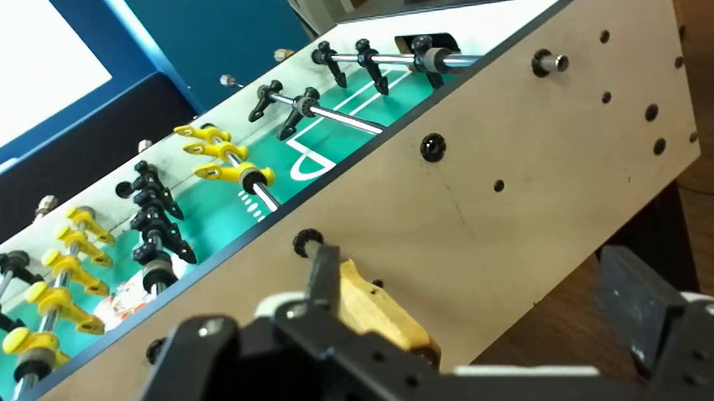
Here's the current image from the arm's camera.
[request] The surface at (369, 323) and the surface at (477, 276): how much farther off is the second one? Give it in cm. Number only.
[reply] 23.3
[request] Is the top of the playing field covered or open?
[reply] It is open, with the green surface exposed beneath the rods.
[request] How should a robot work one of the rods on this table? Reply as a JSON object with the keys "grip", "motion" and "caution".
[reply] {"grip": "hold the handle at the end of the rod firmly but without squeezing hard", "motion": "slide it in and out along the rod's axis and twist it to swing the figures", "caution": "avoid pushing sideways, which could bend the rod or strain its bearing"}
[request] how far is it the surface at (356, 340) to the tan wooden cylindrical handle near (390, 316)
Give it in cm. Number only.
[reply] 18.0
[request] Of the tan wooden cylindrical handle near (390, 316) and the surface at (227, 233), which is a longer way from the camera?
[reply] surface at (227, 233)
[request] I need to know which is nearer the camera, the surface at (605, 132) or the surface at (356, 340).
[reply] surface at (356, 340)
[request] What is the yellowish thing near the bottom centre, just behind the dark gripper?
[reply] It looks like a wooden handle on the end of one of the table's rods.
